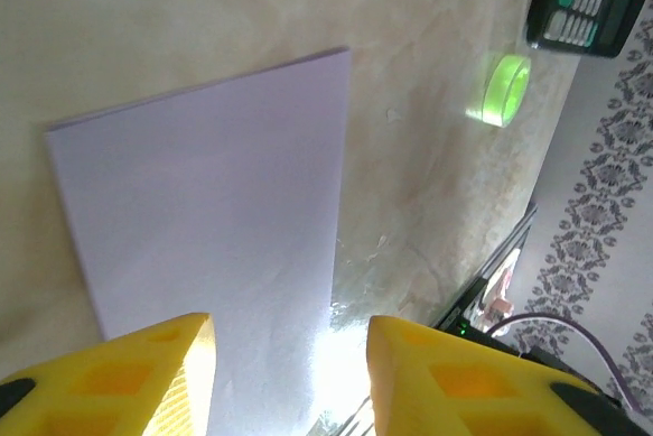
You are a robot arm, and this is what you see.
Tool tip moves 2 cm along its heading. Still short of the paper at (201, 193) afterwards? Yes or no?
Yes
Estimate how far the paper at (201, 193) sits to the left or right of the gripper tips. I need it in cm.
2.4 to the left
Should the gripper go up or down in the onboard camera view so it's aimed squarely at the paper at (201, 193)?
up
